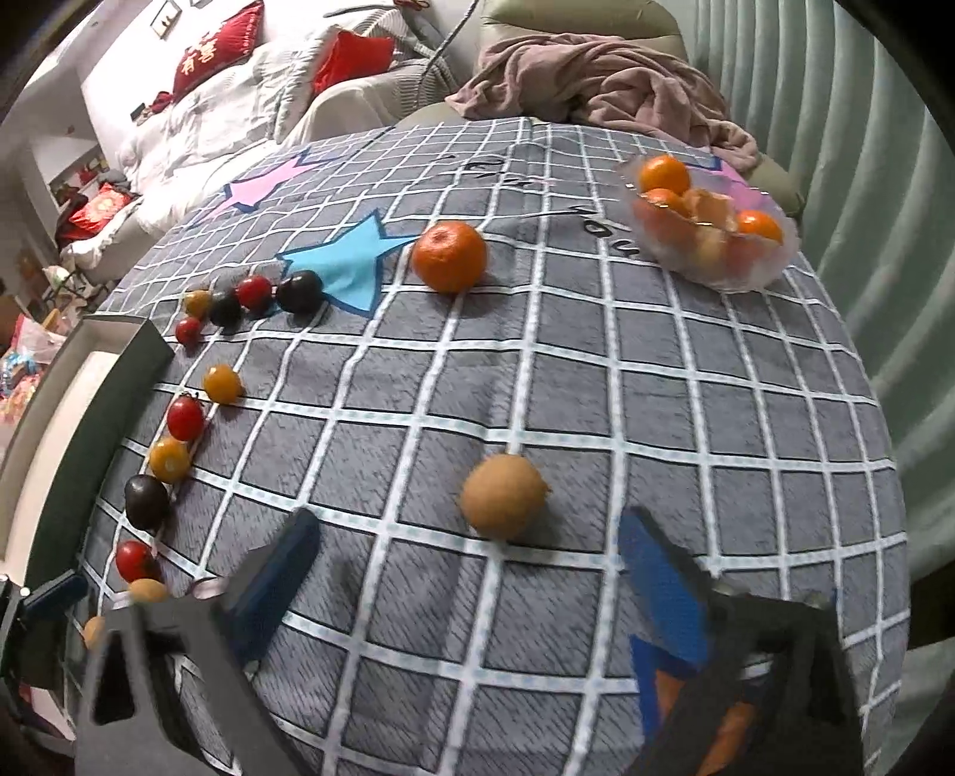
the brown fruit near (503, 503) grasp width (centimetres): 2.7
